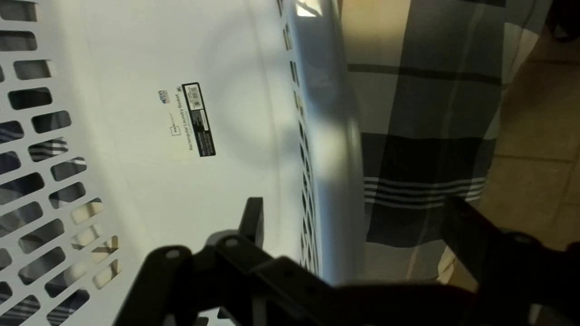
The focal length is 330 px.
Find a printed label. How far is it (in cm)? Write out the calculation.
Position in the image: (198, 120)
Edge pixels: (177, 86), (194, 148)
Span in the image = √((194 − 177)² + (148 − 86)²) = 64 px
True span ≈ 8.4 cm
Depth = focal length × true span ÷ span in the image = 330 × 8.4 ÷ 64 = 43.3 cm
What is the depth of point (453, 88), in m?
0.400
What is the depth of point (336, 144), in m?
0.178
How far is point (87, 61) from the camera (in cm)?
43.2
